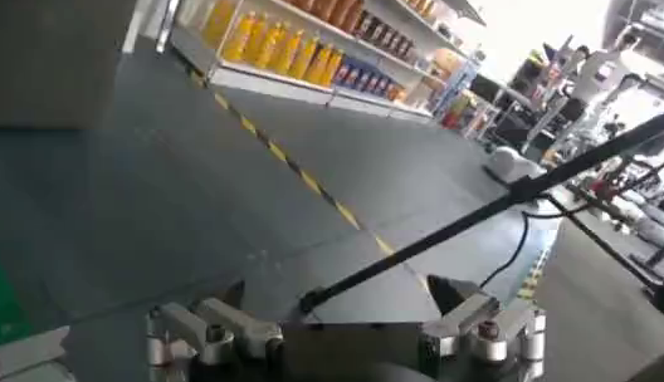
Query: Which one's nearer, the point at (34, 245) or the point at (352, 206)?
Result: The closer one is the point at (34, 245).
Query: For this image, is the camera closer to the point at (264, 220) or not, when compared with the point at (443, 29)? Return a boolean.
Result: True
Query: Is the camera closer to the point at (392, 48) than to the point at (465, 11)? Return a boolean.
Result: True
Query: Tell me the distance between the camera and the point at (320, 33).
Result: About 2.19m from the camera.
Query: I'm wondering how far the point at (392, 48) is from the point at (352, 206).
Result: Around 1.77m.
